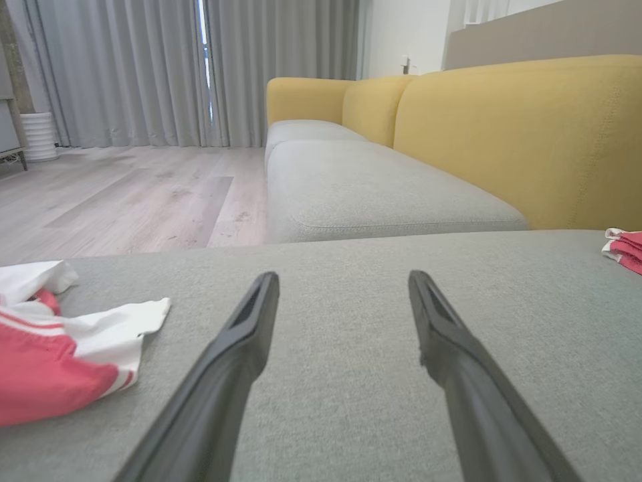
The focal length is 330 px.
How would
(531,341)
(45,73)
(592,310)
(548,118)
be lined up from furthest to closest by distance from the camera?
(45,73), (548,118), (592,310), (531,341)

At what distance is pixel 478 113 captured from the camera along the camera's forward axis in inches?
37.89

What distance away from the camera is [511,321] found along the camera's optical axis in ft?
0.893

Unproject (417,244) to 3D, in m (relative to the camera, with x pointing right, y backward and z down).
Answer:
(0.131, -0.437, 0.004)

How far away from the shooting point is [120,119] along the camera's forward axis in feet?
10.730

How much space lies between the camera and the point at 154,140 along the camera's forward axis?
11.145 ft

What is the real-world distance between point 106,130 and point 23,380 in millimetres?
3821

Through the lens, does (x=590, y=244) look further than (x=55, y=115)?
No

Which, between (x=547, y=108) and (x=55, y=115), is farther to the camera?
(x=55, y=115)

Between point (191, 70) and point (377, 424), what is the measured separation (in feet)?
12.151

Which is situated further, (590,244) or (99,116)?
(99,116)

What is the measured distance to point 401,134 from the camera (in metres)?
1.553

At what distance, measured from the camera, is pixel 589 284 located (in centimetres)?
33.6

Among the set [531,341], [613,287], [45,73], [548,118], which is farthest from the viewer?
[45,73]

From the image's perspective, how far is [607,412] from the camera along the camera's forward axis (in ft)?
0.634

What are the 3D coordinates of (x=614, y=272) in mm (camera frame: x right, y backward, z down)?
(356, -365, 38)

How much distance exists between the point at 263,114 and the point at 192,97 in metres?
0.679

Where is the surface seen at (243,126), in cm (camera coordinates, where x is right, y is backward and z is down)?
(-79.4, -346.8, -117.2)

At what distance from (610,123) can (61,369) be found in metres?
0.877

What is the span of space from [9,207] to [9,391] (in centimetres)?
205.6

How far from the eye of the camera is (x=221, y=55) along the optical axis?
3.205 meters

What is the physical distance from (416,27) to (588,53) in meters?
1.354

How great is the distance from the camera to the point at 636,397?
7.96 inches
